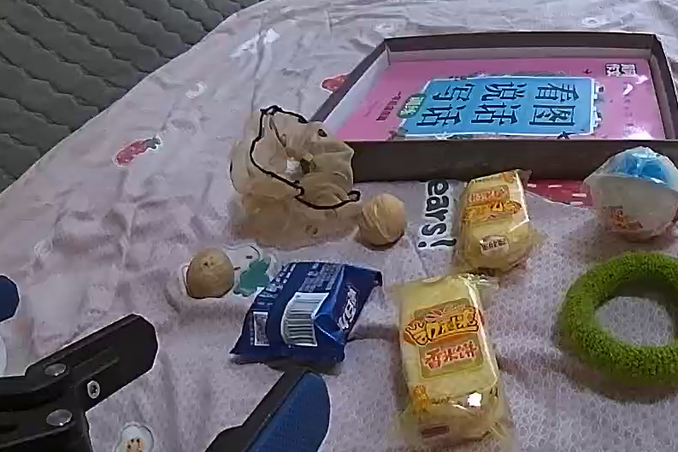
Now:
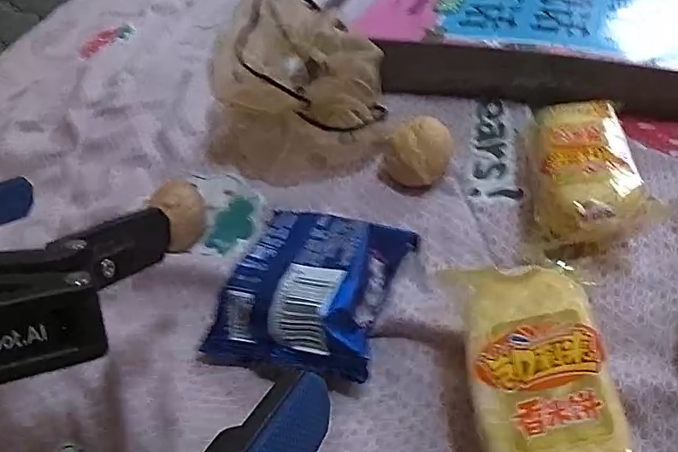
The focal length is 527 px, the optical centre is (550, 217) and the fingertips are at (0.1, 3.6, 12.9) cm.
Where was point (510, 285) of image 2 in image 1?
[428, 288]
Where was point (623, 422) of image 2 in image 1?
[492, 361]
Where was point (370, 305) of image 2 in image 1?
[347, 318]
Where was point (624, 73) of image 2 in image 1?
[540, 148]
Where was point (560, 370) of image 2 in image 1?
[454, 332]
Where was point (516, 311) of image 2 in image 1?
[430, 301]
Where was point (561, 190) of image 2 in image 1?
[471, 232]
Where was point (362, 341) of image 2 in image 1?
[340, 337]
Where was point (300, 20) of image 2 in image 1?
[292, 131]
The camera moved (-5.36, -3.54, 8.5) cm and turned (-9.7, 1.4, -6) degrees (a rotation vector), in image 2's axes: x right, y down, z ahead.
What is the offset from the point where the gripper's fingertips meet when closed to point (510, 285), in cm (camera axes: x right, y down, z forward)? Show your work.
Match in image 1: (428, 288)
Lens distortion: small
With the camera's turn undone = (428, 288) rotated by (9.7, -1.4, 6) degrees = (413, 185)
Shift in y = 185 - 285 = -100 px
Pixels from centre = 185 - 217 = -32 px
Depth = (focal length * move down - pixels from centre * move ahead) / shift = (527 * (-3.54) - (-32) * 8.5) / (-100) = (-1865.58 - (-272)) / (-100) = -1593.58 / (-100) = 15.9 cm
Right of the camera = (x - centre x) * depth / focal length = (510 - 550) * 15.9 / 527 = -1.2 cm
Down from the camera = (y - centre y) * depth / focal length = (285 - 217) * 15.9 / 527 = 2.1 cm
Offset = (right, down, depth) - fingertips = (-1.2, 2.1, 15.9) - (0.1, 3.6, 12.9) = (-1.3, -1.5, 3.0) cm
Would closing now pinch that exact spot? no
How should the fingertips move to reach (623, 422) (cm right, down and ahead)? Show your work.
Match in image 1: (492, 361)
Lens distortion: small
With the camera's turn undone = (492, 361) rotated by (9.7, -1.4, 6) degrees = (471, 262)
Shift in y = 262 - 422 = -160 px
Pixels from centre = 262 - 217 = 45 px
Depth = (focal length * move down - pixels from centre * move ahead) / shift = (527 * (-3.54) - 45 * 8.5) / (-160) = (-1865.58 - 382.5) / (-160) = -2248.08 / (-160) = 14.1 cm
Right of the camera: about 2.1 cm
Down from the camera: about 5.9 cm
Offset = (right, down, depth) - fingertips = (2.1, 5.9, 14.1) - (0.1, 3.6, 12.9) = (2.0, 2.3, 1.2) cm
Would closing now pinch that exact spot? no
